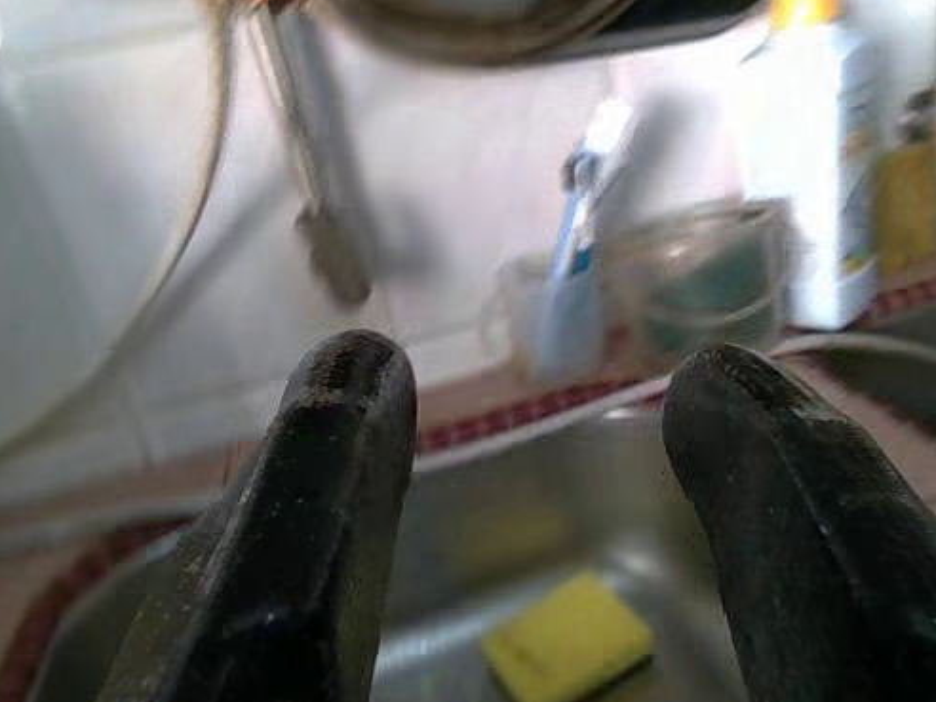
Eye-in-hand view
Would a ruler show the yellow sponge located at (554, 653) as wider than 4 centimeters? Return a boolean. True
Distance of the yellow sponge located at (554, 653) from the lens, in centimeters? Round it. Roughly 49 centimeters.
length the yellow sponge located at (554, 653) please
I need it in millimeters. around 97 millimeters
